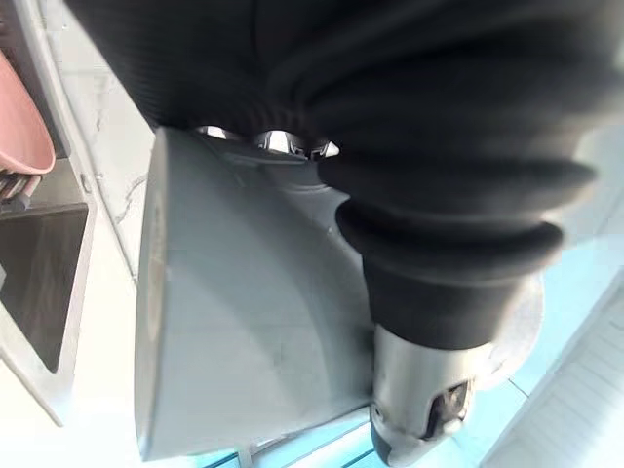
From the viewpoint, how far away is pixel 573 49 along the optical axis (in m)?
0.037

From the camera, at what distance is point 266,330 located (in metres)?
0.070

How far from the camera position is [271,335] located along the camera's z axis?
0.232ft

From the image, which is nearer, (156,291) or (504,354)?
(156,291)

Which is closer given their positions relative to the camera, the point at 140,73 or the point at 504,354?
the point at 140,73

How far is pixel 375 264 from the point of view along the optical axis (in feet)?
0.211

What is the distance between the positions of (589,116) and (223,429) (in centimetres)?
9.1

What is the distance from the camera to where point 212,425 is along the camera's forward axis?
0.221ft

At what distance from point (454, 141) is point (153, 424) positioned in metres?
0.081

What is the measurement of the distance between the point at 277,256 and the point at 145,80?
51mm

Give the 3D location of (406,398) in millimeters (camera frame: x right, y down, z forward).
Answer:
(22, 40, 75)

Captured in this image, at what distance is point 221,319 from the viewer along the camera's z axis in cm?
6.6

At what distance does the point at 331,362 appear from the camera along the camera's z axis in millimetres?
78

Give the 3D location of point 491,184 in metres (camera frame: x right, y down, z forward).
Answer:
(0.026, -0.009, 0.045)

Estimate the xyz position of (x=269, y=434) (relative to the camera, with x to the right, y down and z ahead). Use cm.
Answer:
(-1.3, 4.7, 7.3)

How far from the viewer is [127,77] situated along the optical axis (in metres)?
0.070

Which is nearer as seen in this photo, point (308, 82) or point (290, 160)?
point (308, 82)

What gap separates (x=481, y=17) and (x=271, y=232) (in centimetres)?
5.8

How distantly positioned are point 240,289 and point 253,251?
10mm

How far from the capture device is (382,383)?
7.9cm

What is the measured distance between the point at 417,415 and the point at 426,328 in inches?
1.11
